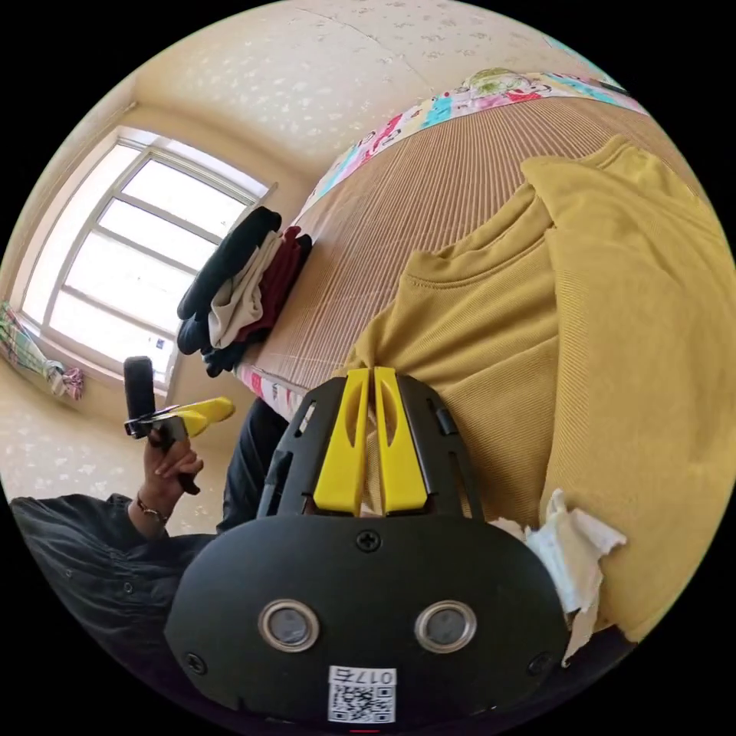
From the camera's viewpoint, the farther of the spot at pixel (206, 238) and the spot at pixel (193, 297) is the spot at pixel (206, 238).
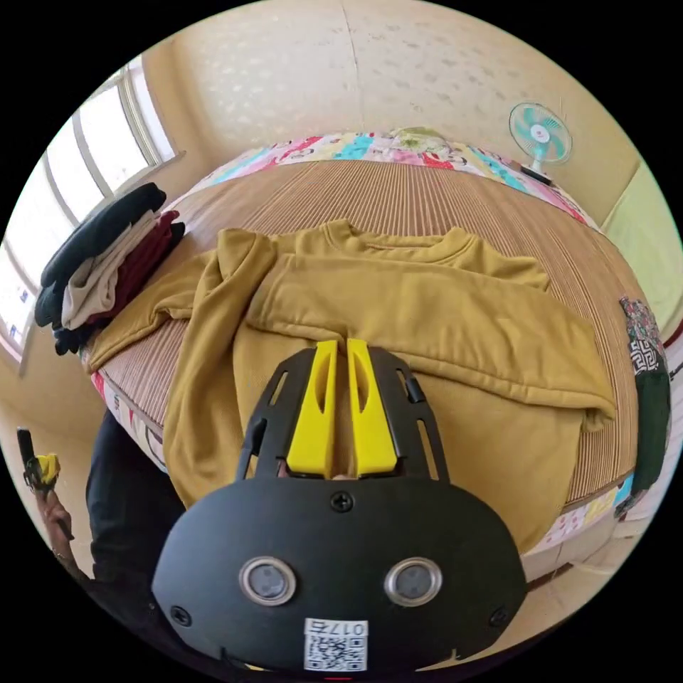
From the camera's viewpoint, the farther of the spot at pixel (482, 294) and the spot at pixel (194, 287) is the spot at pixel (194, 287).
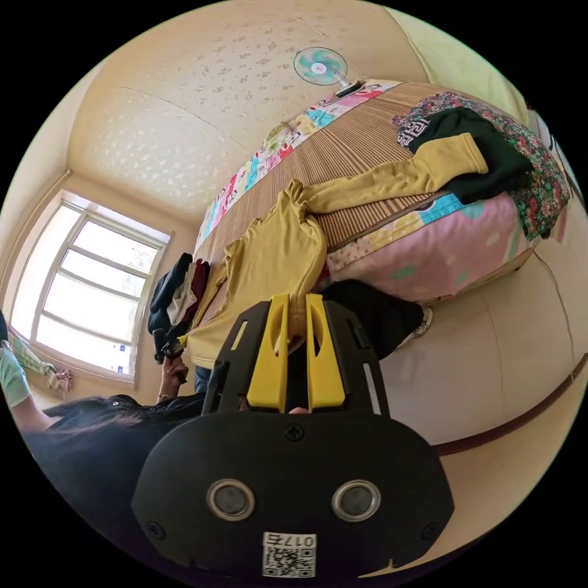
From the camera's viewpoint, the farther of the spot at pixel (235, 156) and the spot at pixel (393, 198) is the spot at pixel (235, 156).
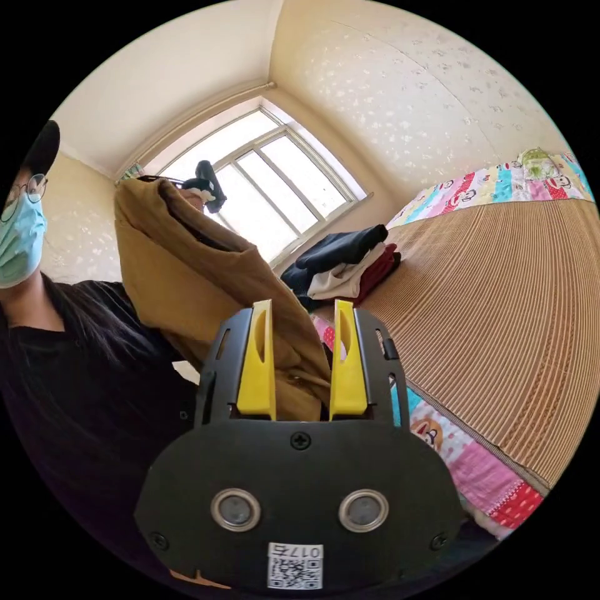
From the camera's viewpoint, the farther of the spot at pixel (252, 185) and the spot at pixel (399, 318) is the spot at pixel (252, 185).
